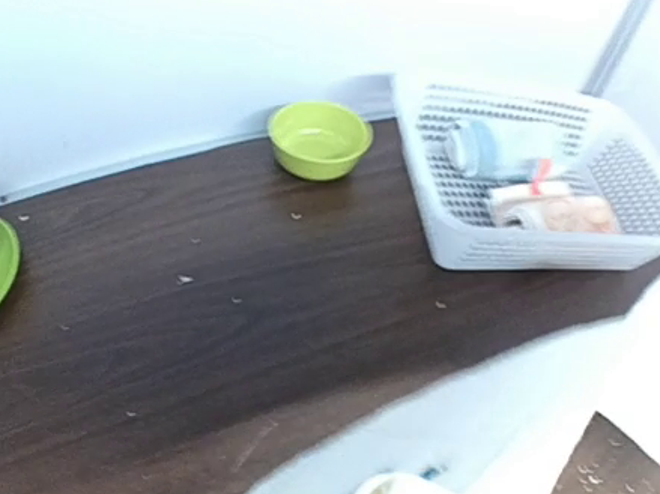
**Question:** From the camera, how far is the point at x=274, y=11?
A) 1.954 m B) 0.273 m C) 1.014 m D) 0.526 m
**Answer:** D)

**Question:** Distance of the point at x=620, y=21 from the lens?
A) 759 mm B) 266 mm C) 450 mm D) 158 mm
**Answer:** A)

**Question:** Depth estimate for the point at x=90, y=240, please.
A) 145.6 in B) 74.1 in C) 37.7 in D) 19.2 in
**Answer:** D)

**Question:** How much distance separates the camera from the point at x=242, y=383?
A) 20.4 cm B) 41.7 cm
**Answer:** B)

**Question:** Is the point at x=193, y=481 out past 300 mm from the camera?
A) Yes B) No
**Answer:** A)

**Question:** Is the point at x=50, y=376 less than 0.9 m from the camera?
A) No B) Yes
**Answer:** B)

